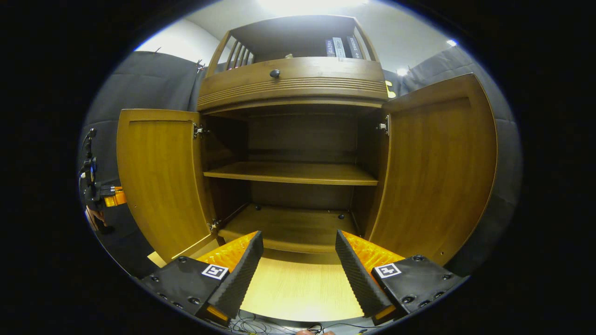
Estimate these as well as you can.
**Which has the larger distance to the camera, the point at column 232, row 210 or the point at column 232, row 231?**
the point at column 232, row 210

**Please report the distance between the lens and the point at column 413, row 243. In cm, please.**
16.6 cm

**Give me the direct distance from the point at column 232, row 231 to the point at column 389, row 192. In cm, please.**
58.1 cm

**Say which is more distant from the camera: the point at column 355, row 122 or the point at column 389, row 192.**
the point at column 355, row 122

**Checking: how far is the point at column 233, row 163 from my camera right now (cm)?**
61.3 cm

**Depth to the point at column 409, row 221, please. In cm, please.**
19.7 cm

